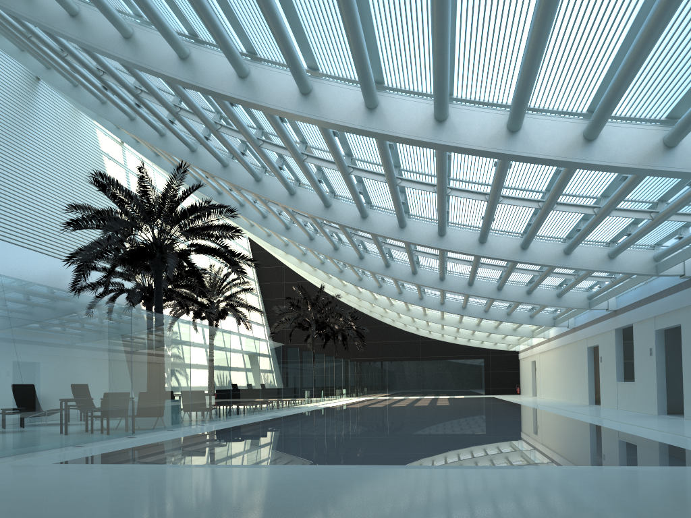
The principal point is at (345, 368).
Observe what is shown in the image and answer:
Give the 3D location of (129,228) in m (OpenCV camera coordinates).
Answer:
(-5.55, -3.58, 15.10)

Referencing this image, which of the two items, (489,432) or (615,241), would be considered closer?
(489,432)

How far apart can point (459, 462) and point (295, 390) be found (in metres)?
18.3

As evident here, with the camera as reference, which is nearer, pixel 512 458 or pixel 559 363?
pixel 512 458

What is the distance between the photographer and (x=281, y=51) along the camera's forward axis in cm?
711

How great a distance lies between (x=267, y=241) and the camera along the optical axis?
27.3m

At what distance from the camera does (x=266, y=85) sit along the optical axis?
27.0 feet

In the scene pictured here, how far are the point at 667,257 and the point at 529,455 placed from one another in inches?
308

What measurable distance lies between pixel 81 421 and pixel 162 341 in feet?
11.3

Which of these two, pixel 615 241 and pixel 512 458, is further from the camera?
pixel 615 241

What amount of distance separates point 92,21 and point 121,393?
6.38 m

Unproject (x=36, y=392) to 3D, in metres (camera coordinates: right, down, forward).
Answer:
(-4.83, 0.38, 9.20)

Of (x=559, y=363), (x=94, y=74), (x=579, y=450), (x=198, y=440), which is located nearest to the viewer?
(x=579, y=450)

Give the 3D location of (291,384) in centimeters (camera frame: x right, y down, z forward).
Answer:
(-226, 66, 2473)

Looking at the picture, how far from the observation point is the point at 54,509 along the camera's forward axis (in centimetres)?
470

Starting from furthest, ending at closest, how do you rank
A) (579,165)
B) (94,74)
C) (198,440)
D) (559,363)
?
(559,363) > (94,74) > (198,440) > (579,165)

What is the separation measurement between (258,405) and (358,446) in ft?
36.6

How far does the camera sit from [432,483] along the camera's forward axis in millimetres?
5611

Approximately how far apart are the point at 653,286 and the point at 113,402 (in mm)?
13625

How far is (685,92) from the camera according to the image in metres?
6.78

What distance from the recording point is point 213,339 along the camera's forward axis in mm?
16371

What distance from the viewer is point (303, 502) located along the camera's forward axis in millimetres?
4814

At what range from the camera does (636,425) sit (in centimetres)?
1228
